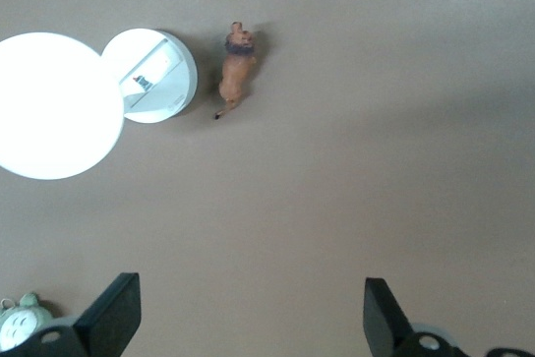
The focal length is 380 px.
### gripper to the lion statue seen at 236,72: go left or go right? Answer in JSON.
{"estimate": "left"}

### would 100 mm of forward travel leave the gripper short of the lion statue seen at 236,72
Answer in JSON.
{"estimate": true}

